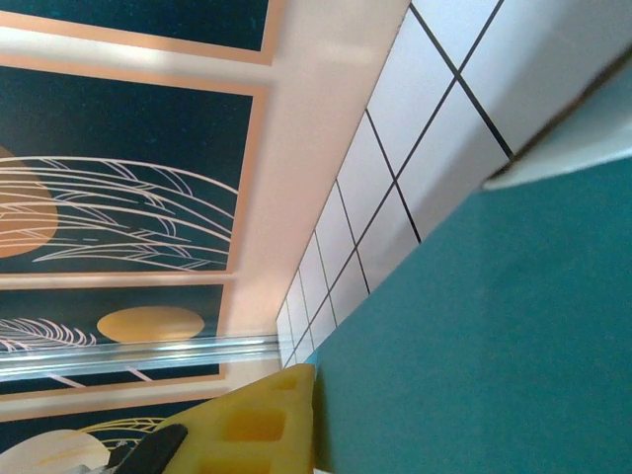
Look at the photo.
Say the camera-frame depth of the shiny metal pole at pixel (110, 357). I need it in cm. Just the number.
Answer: 73.6
